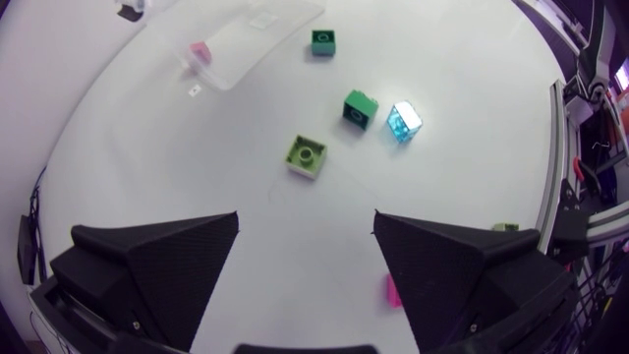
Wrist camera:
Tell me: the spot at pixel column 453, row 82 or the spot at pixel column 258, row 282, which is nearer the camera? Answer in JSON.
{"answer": "spot at pixel column 258, row 282"}
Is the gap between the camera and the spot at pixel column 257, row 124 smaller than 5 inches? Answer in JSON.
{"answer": false}
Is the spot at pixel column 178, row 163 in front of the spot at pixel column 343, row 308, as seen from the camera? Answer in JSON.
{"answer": false}
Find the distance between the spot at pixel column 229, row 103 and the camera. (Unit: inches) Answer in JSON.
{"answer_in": 10.5}
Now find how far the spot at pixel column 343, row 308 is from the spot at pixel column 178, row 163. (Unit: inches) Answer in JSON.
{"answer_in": 9.8}
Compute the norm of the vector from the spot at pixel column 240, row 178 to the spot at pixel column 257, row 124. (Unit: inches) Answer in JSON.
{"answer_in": 2.6}
